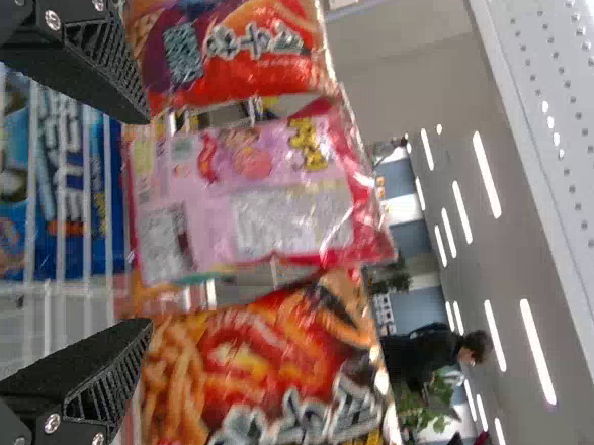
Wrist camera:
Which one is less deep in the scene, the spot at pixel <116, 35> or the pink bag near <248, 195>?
The spot at pixel <116, 35> is in front.
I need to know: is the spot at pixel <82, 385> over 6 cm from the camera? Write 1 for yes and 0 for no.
1
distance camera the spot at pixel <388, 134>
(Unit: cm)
Its depth is about 206.7 cm.
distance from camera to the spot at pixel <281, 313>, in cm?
I'd say 31.1 cm.
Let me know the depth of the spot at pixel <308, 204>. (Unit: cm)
I'd say 32.9 cm.
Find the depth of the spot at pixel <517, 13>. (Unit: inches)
14.6 in or so.
